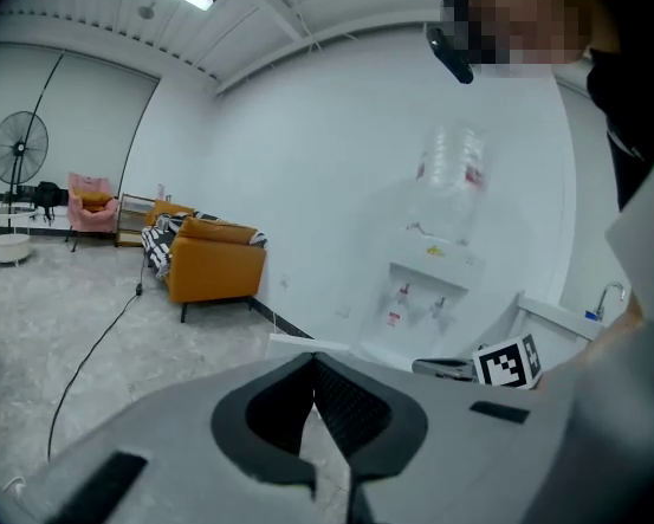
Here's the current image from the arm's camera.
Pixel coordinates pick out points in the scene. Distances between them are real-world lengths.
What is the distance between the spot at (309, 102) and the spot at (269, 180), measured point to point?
approx. 0.77 meters
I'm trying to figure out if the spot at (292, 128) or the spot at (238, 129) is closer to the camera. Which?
the spot at (292, 128)
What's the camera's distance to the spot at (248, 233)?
approx. 1.25 meters
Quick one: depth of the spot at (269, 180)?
approx. 1.39 meters
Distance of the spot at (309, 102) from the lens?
approx. 1.23 meters
